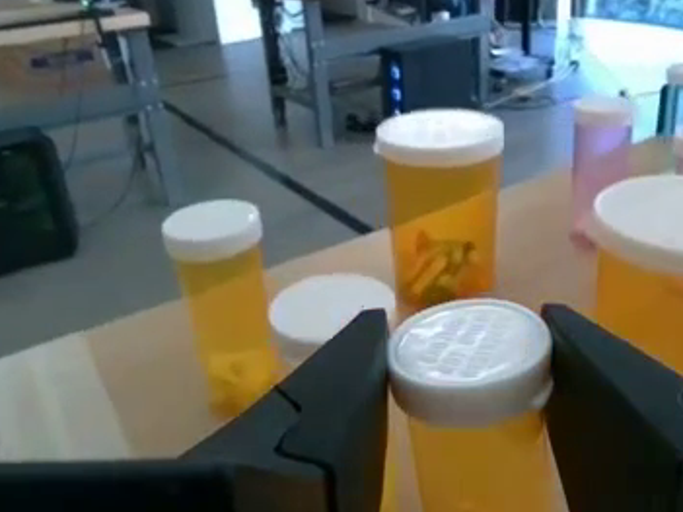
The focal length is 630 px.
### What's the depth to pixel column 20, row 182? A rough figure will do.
242 cm.

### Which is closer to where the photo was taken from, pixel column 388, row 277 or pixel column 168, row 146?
Should be pixel column 388, row 277.

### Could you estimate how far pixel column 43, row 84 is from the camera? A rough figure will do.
295 cm from the camera.

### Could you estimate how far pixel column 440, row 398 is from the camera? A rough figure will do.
The depth is 9 cm.

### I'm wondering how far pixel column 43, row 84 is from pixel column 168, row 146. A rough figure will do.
Straight line: 61 cm.

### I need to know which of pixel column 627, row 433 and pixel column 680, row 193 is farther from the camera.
Pixel column 680, row 193, I'd say.

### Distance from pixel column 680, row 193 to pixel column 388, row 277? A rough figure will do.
roughly 13 cm

